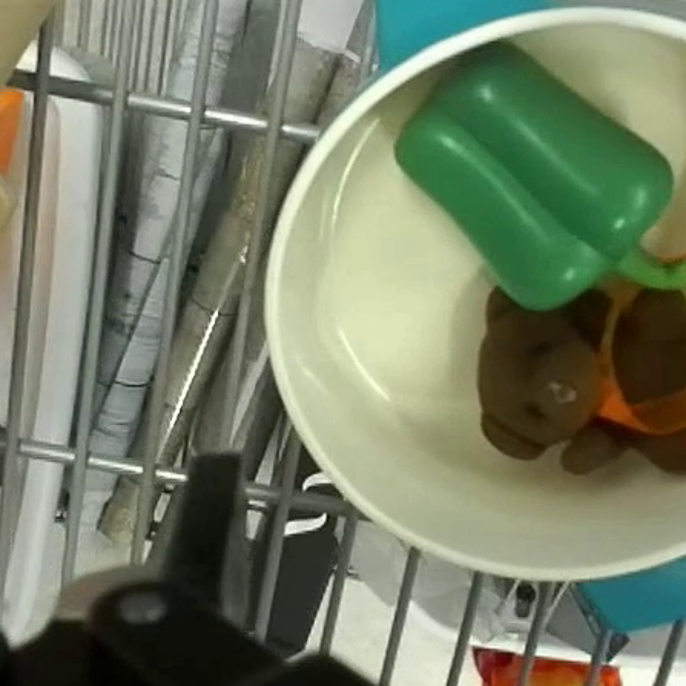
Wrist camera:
What's the grasp width for the green pepper? (Unit: centimeters) A rough figure will do.
4

